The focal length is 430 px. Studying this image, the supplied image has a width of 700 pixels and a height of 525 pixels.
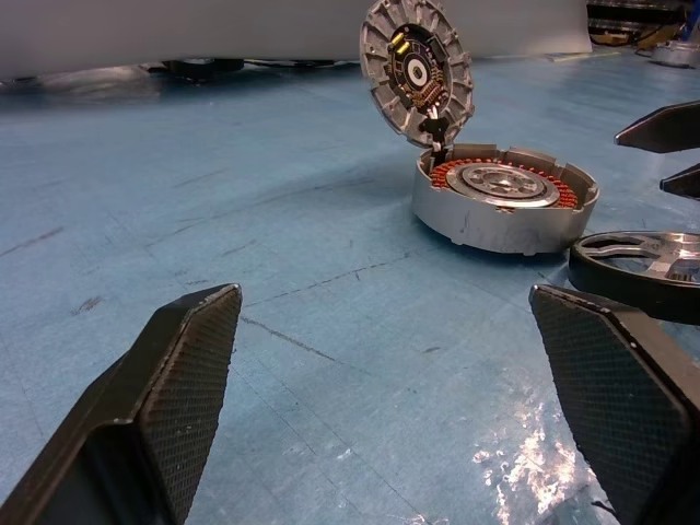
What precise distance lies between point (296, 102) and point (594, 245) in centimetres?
33.7

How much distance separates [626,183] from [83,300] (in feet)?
1.18

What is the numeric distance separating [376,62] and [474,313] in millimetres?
145

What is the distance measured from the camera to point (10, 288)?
171 millimetres

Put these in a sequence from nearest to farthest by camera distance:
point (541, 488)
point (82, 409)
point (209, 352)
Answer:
1. point (82, 409)
2. point (209, 352)
3. point (541, 488)

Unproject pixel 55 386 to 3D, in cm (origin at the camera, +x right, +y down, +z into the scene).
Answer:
(-9.4, 3.8, 13.4)

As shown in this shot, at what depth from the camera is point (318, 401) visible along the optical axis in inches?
5.37

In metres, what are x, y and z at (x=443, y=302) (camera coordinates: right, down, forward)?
(0.039, 0.015, 0.183)

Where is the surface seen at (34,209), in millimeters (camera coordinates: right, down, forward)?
(-169, -30, 225)

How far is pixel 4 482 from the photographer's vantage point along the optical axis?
10.8 cm

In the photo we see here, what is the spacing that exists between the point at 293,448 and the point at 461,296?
0.323 ft

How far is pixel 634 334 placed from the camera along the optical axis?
0.229ft

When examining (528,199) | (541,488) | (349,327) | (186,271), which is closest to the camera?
(541,488)

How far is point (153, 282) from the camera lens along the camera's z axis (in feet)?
0.59

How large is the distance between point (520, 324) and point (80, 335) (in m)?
0.17

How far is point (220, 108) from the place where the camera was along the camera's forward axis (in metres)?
0.41

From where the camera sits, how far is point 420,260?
20.8 centimetres

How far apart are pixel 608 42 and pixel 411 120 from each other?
1.22m

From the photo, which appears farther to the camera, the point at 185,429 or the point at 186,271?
the point at 186,271

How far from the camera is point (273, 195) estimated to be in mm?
257

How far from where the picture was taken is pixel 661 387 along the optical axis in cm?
6.2

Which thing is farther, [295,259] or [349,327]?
[295,259]

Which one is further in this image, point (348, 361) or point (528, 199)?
point (528, 199)
